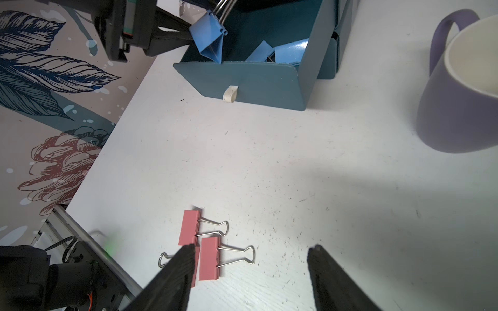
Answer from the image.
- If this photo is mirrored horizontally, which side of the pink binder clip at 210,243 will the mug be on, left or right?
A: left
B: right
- A
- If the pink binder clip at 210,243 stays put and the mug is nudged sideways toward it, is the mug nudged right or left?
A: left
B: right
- A
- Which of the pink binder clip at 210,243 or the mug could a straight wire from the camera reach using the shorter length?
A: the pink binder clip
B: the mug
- B
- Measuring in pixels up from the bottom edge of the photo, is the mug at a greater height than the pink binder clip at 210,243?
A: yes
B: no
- A
